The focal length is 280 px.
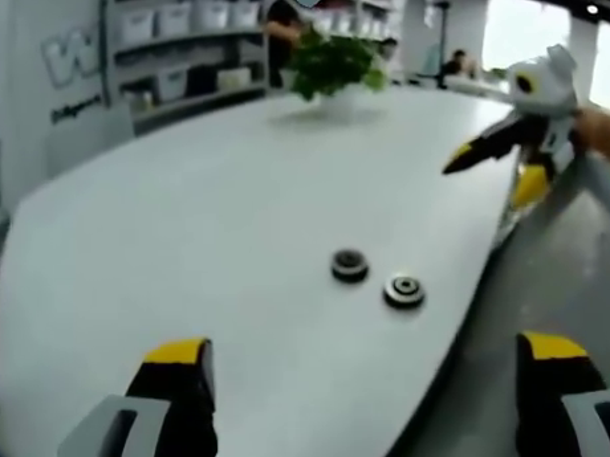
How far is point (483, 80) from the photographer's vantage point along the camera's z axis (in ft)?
9.542

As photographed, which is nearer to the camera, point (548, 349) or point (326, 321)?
point (548, 349)

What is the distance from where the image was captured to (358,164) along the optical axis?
1.907 feet

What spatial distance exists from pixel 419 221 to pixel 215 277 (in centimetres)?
29.9

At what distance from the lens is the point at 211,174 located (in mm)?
596

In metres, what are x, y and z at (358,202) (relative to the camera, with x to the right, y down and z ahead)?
(0.088, -0.044, 0.455)

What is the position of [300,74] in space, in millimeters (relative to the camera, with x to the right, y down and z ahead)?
(-33, -504, 834)

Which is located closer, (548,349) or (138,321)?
(548,349)

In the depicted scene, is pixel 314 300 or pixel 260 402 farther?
pixel 314 300

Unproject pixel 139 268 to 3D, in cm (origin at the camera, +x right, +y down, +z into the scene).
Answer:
(-24.3, 6.0, 35.7)

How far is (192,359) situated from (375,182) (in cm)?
47.4

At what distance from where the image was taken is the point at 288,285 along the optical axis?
1.051 feet

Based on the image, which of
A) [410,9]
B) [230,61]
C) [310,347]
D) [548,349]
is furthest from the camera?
[410,9]

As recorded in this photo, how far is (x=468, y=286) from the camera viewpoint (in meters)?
0.285

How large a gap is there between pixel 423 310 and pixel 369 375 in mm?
96

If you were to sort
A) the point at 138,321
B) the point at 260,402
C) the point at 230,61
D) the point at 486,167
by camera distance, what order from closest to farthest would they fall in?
the point at 260,402 < the point at 138,321 < the point at 486,167 < the point at 230,61

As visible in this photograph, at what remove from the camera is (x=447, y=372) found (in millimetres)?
218

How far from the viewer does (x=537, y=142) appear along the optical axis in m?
0.223

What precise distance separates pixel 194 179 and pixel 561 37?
509.8cm

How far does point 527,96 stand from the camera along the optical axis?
203mm

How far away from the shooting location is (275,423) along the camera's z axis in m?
0.193

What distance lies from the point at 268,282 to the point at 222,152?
1.600 feet

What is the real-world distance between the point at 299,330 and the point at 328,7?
360.4 centimetres
